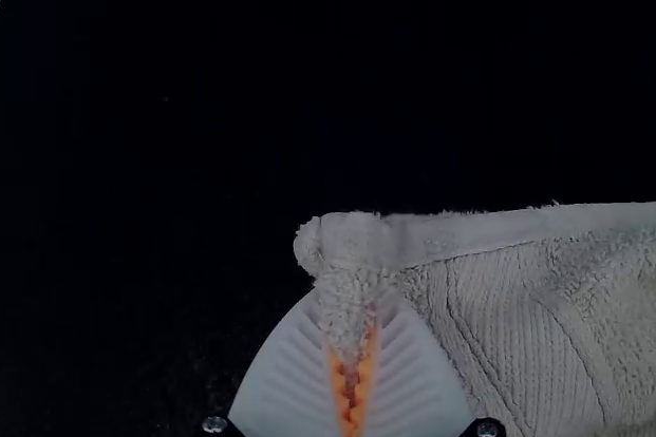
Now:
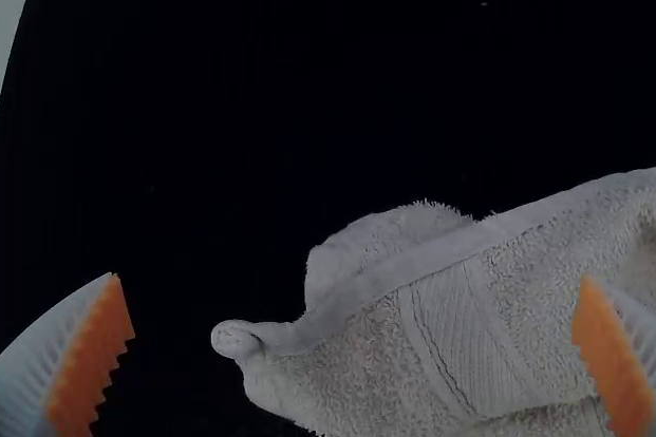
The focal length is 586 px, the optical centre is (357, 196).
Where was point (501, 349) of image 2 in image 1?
[547, 349]
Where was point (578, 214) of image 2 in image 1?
[641, 221]
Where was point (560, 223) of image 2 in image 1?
[622, 226]
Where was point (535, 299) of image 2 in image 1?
[590, 301]
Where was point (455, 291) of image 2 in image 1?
[508, 279]
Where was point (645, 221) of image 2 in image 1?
out of view
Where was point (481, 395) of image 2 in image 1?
[517, 394]
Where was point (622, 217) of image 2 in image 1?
out of view
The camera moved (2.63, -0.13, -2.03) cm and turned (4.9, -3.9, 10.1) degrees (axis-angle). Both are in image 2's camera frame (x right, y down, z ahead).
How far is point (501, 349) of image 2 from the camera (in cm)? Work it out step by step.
Match in image 1: (547, 349)
Lens distortion: too large to triangulate
Estimated depth ≈ 15.4 cm
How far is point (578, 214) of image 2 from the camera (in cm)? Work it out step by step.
Match in image 1: (641, 221)
Lens distortion: too large to triangulate
Estimated depth ≈ 16.1 cm
